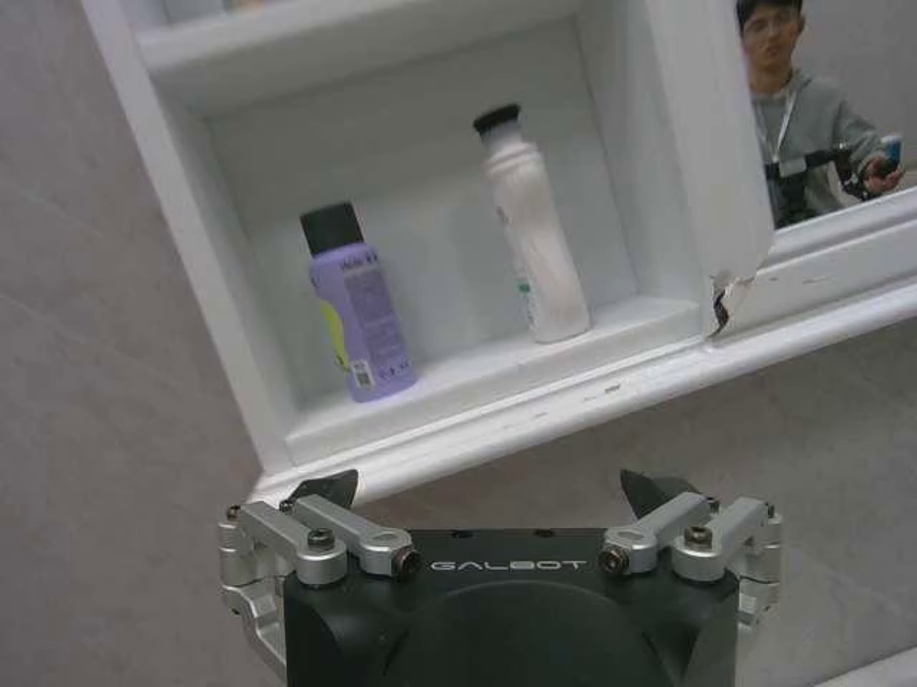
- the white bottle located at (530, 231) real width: 34 mm
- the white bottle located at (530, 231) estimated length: 146 mm
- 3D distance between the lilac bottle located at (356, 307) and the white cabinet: 86 mm
